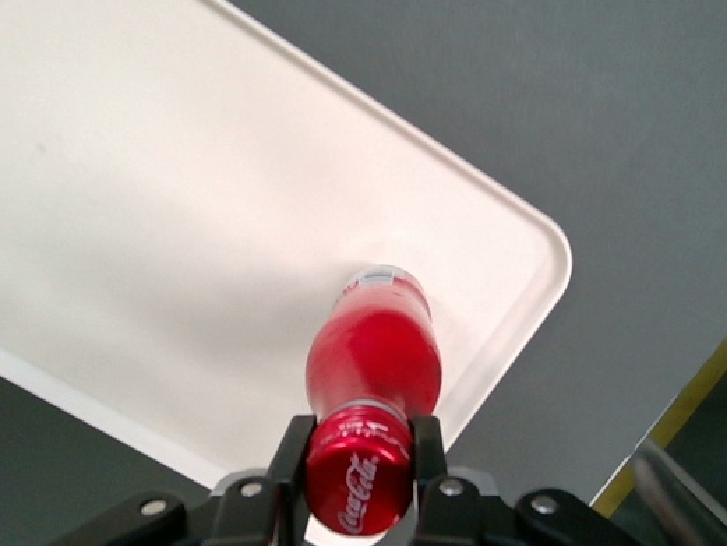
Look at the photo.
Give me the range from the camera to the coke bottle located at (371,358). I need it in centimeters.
17.8 cm
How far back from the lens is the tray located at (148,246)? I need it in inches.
12.5 in
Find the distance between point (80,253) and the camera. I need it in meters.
0.320 m
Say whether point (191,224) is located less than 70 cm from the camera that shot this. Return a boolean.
True
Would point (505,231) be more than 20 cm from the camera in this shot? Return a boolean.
True
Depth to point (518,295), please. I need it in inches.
12.6 in
